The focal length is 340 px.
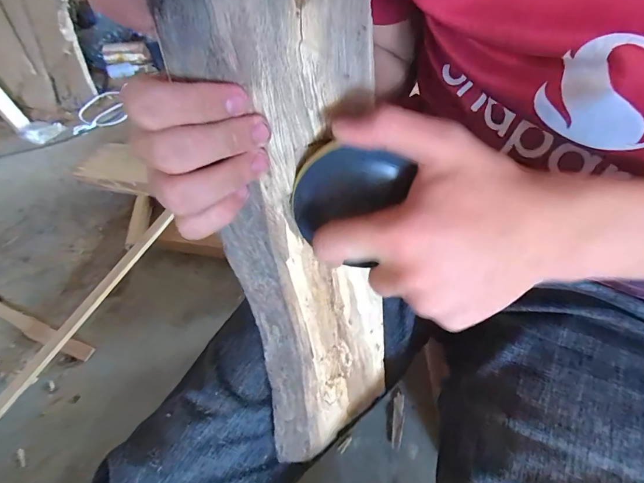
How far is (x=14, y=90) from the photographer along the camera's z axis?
90.5 cm

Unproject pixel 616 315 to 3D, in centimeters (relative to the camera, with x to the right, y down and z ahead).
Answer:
(20.5, 5.1, 23.0)

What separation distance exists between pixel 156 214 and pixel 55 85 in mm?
536

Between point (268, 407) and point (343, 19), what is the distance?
0.294 m

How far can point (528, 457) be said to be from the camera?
0.725 ft

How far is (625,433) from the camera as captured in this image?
20.7cm

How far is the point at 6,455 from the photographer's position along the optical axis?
0.492 m

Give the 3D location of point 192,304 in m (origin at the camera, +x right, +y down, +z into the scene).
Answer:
(-0.214, 0.104, 0.593)

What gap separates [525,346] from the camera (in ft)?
0.816

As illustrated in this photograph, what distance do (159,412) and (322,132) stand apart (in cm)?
30.0

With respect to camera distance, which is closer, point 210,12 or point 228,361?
point 210,12

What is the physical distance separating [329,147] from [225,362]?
0.758 ft

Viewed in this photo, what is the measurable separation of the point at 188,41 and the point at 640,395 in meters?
0.329

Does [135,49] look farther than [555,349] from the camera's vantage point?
Yes

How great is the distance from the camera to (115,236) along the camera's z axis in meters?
0.713

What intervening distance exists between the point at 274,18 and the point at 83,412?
0.593m

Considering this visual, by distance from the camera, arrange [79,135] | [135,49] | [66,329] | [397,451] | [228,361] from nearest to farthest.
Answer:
[228,361], [397,451], [66,329], [79,135], [135,49]

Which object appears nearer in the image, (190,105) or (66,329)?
(190,105)

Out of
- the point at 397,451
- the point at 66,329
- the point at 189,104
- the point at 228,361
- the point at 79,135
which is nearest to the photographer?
the point at 189,104

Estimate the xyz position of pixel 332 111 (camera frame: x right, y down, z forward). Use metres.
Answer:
(0.007, -0.077, 0.199)

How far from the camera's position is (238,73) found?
16.4cm

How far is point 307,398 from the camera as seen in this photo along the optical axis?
10.80 inches

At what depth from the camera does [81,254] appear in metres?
0.685
